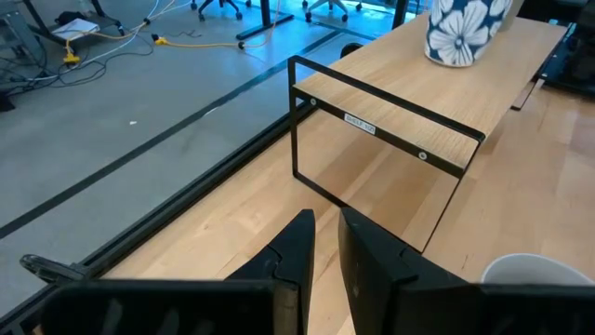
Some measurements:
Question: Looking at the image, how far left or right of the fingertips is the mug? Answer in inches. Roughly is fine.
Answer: right by 7

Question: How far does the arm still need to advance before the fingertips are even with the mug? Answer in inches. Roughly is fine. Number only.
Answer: 11

